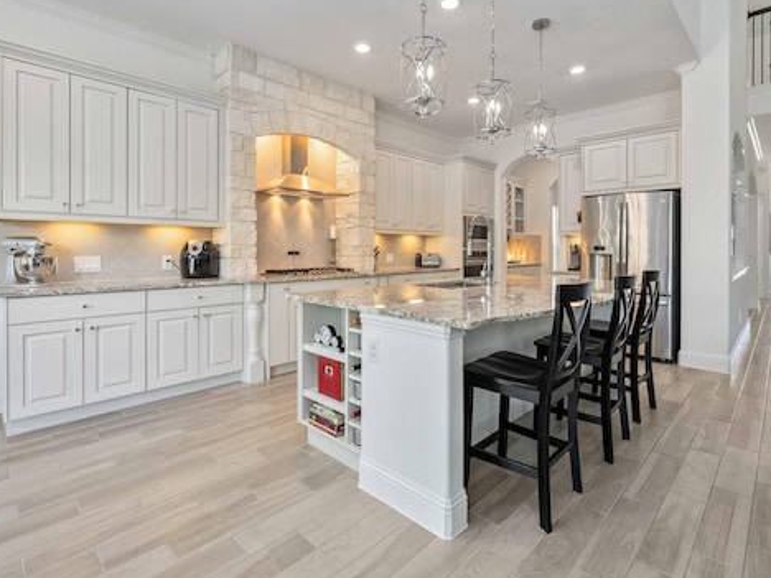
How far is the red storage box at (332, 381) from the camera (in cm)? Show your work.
Edges: (330, 358), (330, 398)
Physical size ≈ 23.5 cm
Size in pixels = 398 - 358 = 40 px
Focal length ≈ 430 px
Depth = focal length * physical size / size in pixels = 430 * 23.5 / 40 = 252.6 cm
